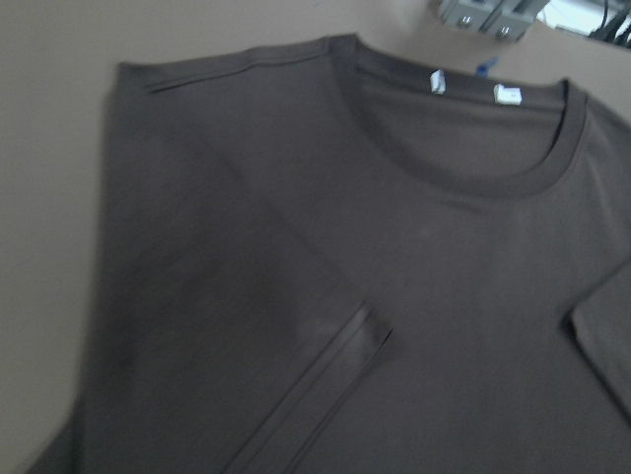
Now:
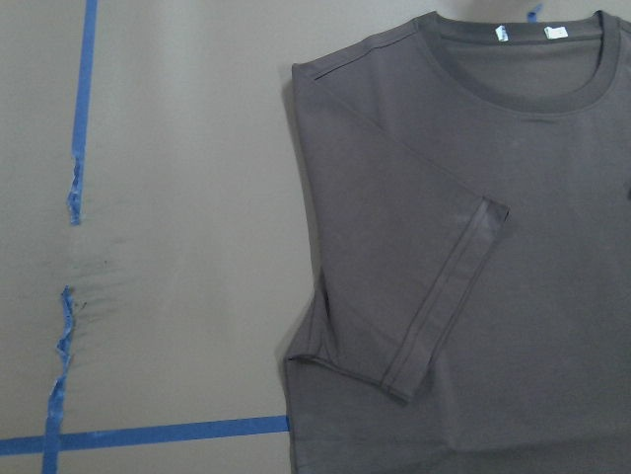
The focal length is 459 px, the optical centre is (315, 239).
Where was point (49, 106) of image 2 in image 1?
out of view
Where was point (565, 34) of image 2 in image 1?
[518, 98]
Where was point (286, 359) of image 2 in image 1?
out of view
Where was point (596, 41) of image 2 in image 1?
[555, 116]
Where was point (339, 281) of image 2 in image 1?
[107, 407]
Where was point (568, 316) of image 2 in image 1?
out of view
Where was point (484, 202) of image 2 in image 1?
[362, 311]
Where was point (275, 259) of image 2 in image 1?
[13, 355]
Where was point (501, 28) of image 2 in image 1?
[438, 74]
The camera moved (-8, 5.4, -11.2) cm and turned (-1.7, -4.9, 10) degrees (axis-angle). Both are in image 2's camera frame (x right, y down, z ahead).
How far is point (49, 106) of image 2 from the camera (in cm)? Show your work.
Match in image 1: out of view, so can't triangulate
Estimated depth: about 35.7 cm
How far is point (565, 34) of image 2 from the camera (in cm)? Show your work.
Match in image 1: (518, 98)
Lens distortion: small
Without the rotation = (518, 98) rotated by (1.7, 4.9, -10) degrees = (538, 38)
Parallax in x = 538 - 565 = -27 px
Pixels from centre = 538 - 315 = 223 px
Depth = (focal length * move right - pixels from centre * move ahead) / parallax = (459 * (-8) - 223 * (-11.2)) / (-27) = (-3672 - (-2497.6)) / (-27) = -1174.4 / (-27) = 43.5 cm
